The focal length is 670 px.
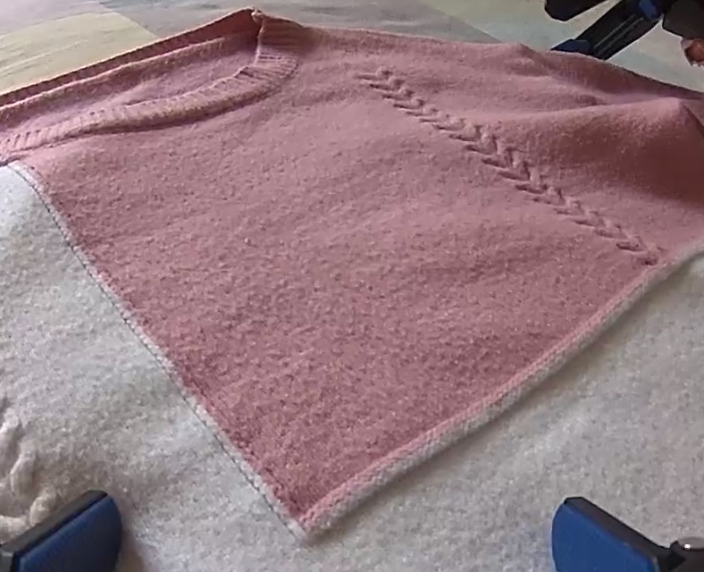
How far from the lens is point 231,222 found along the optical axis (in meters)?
0.227

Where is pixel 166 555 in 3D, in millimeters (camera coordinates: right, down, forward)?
(-40, 57, 130)

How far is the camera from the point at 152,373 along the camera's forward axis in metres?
0.170

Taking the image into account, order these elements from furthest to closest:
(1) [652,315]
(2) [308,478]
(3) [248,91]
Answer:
1. (3) [248,91]
2. (1) [652,315]
3. (2) [308,478]

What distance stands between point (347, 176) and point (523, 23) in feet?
1.143

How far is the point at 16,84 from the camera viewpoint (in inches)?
12.31

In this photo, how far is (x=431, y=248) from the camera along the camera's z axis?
0.228 metres

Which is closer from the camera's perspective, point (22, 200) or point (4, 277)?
point (4, 277)

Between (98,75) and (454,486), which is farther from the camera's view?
(98,75)

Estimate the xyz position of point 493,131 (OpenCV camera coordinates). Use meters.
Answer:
(0.065, -0.071, 0.297)

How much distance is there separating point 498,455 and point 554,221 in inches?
4.61

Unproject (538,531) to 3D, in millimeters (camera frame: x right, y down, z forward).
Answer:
(45, 58, 147)

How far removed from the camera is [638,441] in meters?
0.173

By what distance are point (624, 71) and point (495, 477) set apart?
34.8 cm

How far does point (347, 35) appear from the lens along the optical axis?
1.243 feet

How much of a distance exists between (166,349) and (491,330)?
0.096m

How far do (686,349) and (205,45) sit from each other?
28.8cm

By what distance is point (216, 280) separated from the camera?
20.3 centimetres

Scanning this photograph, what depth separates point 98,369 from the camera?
0.167m

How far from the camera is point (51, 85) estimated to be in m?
0.308

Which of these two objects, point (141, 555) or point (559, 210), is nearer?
point (141, 555)

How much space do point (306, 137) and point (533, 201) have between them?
0.327 ft

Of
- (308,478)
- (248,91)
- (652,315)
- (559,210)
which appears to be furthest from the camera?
(248,91)
